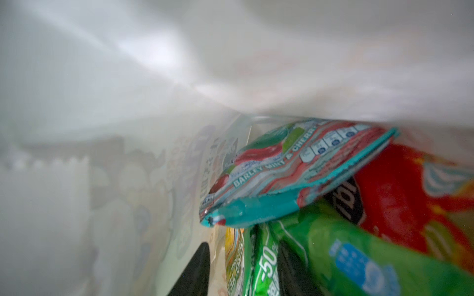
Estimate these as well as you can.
- Tell me which way, left or right, the TCP should go for the bright green glossy packet @ (x=356, y=264).
(a) right (b) left
- (a)
